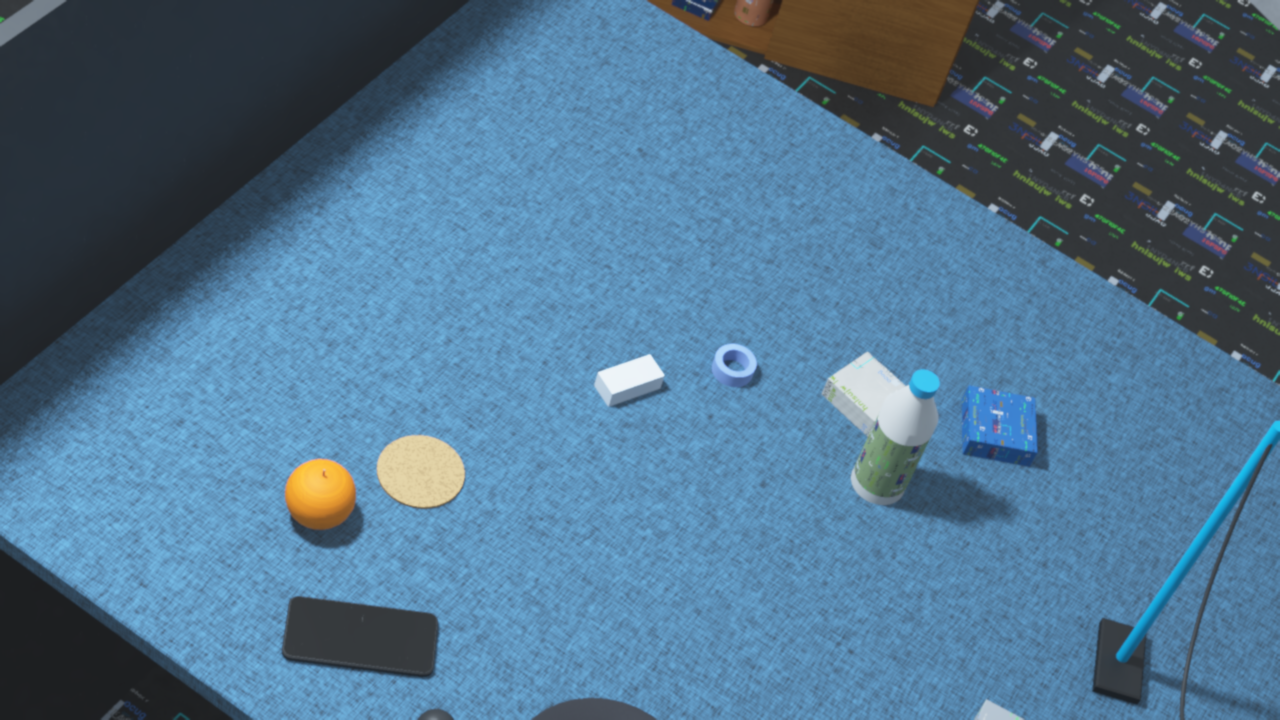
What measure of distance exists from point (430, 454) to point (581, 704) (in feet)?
1.123

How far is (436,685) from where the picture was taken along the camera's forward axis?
2283 millimetres

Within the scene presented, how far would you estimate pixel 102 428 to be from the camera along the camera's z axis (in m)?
2.397

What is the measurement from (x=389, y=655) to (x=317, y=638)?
74mm

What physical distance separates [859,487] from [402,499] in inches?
20.13

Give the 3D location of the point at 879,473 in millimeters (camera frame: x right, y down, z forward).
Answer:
(263, 125, 2495)

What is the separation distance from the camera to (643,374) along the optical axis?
2.555 metres

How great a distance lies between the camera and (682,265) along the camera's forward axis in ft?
8.866

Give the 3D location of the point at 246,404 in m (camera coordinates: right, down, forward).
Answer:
(-0.425, 0.048, 2.453)

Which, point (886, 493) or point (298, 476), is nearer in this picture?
point (298, 476)

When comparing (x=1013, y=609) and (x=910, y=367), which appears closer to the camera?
(x=1013, y=609)

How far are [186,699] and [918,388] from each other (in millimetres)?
1366

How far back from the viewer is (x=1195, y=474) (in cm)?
265.4

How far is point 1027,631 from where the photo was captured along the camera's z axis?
246.6 cm

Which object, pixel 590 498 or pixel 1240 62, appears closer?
pixel 590 498

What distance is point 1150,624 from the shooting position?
2388 mm

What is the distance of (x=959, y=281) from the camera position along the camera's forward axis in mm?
2774

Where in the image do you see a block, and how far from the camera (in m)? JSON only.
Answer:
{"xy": [629, 380], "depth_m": 2.546}
